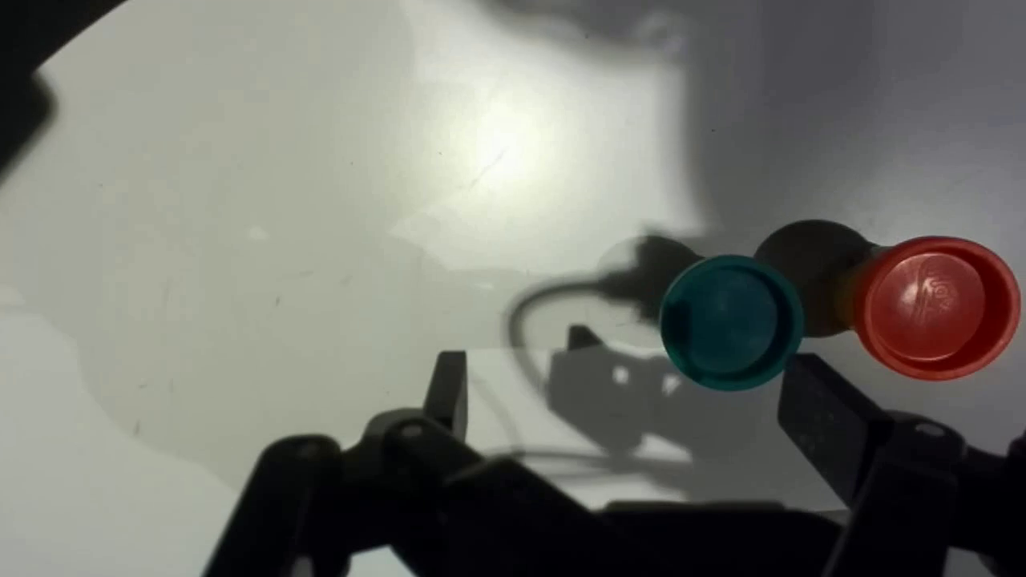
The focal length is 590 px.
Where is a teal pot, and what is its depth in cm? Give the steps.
Location: (731, 323)
Edge pixels: (660, 322), (803, 322)
Span in the image = 803 - 660 = 143 px
Real span ≈ 5.1 cm
Depth = focal length * real span / span in the image = 590 * 5.1 / 143 = 21.0 cm
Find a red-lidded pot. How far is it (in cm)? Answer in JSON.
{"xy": [935, 308], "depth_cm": 20.8}
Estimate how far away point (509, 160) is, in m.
0.275
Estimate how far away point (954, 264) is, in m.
0.205
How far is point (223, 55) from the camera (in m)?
0.291
